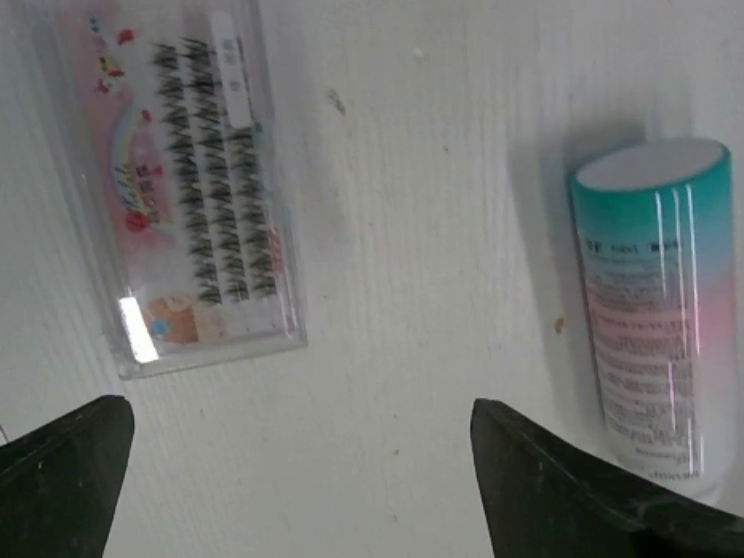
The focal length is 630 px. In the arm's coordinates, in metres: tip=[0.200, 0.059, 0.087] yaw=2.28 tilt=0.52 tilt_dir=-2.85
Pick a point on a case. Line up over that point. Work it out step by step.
Case: pixel (165, 167)
Spot straight below the gripper: (258, 305)
Gap right in the picture ~ -0.026 m
Gap up in the picture ~ 0.046 m
Picture right, in the arm's axes = (cos(yaw), sin(yaw)) = (cos(2.28), sin(2.28)) = (-0.651, 0.759)
Picture up, in the arm's axes = (-sin(yaw), cos(yaw)) = (-0.759, -0.651)
Move = gap right * picture right + gap up * picture up = -0.026 * (-0.651, 0.759) + 0.046 * (-0.759, -0.651) = (-0.018, -0.050) m
Target = tip + move = (0.200, 0.059) + (-0.018, -0.050) = (0.182, 0.009) m
Length of the move = sqrt((-0.018)**2 + (-0.050)**2) = 0.053 m
Lined up already (within 0.02 m)? 0.053 >= 0.02, so no
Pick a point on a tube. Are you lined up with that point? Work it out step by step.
Tube: pixel (658, 310)
Spot straight below the gripper: (258, 305)
Gap right in the picture ~ 0.121 m
Gap up in the picture ~ 0.004 m
Picture right, in the arm's axes = (cos(yaw), sin(yaw)) = (cos(2.28), sin(2.28)) = (-0.651, 0.759)
Picture up, in the arm's axes = (-sin(yaw), cos(yaw)) = (-0.759, -0.651)
Move = gap right * picture right + gap up * picture up = 0.121 * (-0.651, 0.759) + 0.004 * (-0.759, -0.651) = (-0.082, 0.089) m
Target = tip + move = (0.200, 0.059) + (-0.082, 0.089) = (0.118, 0.148) m
Length of the move = sqrt((-0.082)**2 + 0.089**2) = 0.121 m
Lined up (within 0.02 m)? 0.121 >= 0.02, so no
